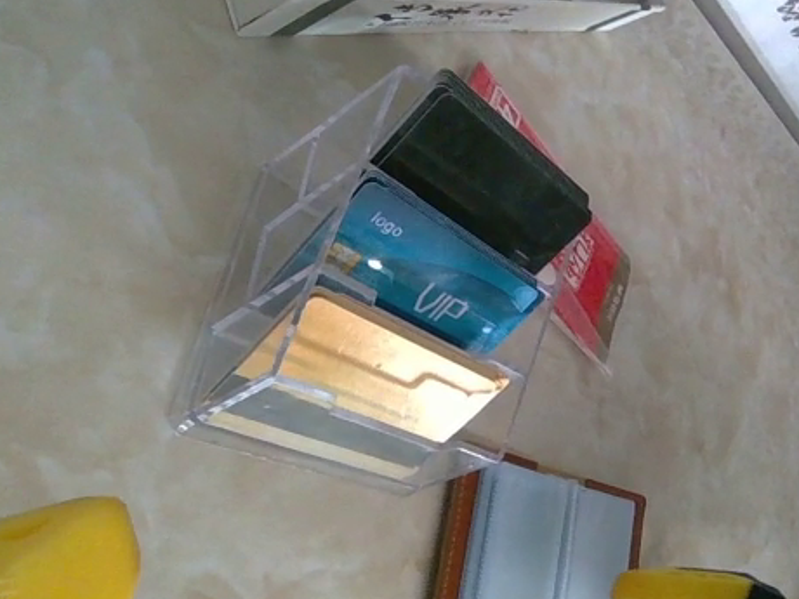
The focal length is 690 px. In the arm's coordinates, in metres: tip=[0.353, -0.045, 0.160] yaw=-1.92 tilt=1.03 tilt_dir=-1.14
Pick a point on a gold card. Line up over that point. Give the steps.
Gold card: at (386, 372)
Going straight down, the gripper lands at: (74, 474)
Offset right in the image: about 0.076 m
Offset up in the image: about 0.031 m
Image right, in the arm's axes = (cos(yaw), sin(yaw)) = (cos(-1.92), sin(-1.92)) = (-0.342, -0.940)
Image up, in the arm's axes = (-sin(yaw), cos(yaw)) = (0.940, -0.342)
Move = offset right * image right + offset up * image up = 0.076 * (-0.342, -0.940) + 0.031 * (0.940, -0.342) = (0.003, -0.082) m
Goal = tip + move = (0.353, -0.045) + (0.003, -0.082) = (0.356, -0.127) m
Length of the move = sqrt(0.003^2 + (-0.082)^2) = 0.082 m
Lined up before moving (within 0.02 m)? 0.082 >= 0.02, so no
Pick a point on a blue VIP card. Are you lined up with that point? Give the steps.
Blue VIP card: at (433, 273)
Going straight down, the gripper lands at: (74, 474)
Offset right in the image: about 0.086 m
Offset up in the image: about 0.063 m
Image right, in the arm's axes = (cos(yaw), sin(yaw)) = (cos(-1.92), sin(-1.92)) = (-0.342, -0.940)
Image up, in the arm's axes = (-sin(yaw), cos(yaw)) = (0.940, -0.342)
Move = offset right * image right + offset up * image up = 0.086 * (-0.342, -0.940) + 0.063 * (0.940, -0.342) = (0.030, -0.102) m
Goal = tip + move = (0.353, -0.045) + (0.030, -0.102) = (0.383, -0.147) m
Length of the move = sqrt(0.030^2 + (-0.102)^2) = 0.106 m
Lined up (within 0.02 m)? 0.106 >= 0.02, so no
